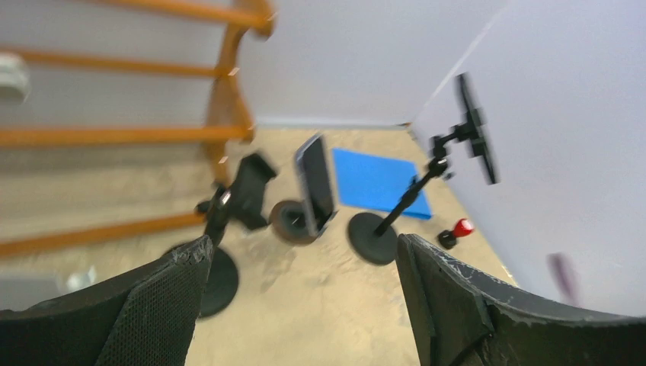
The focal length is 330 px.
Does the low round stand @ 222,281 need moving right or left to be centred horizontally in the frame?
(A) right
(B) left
(A) right
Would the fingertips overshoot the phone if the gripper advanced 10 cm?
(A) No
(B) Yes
(A) No
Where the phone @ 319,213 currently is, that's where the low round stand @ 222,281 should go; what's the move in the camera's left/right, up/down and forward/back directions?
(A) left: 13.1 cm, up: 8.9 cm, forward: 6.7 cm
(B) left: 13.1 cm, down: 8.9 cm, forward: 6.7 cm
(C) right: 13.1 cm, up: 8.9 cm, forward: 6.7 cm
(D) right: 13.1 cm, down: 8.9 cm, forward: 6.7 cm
(C) right: 13.1 cm, up: 8.9 cm, forward: 6.7 cm
